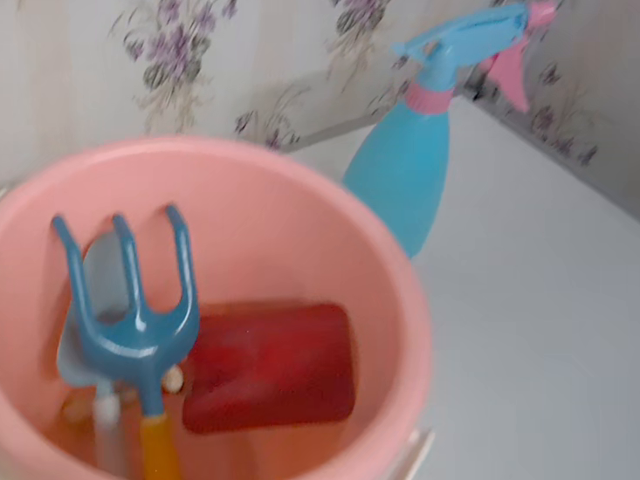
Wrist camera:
depth of the spray bottle at (406,174): 51.3 cm
range to the surface at (173,226): 32.9 cm
depth reading for the pink bucket at (284,226): 34.0 cm
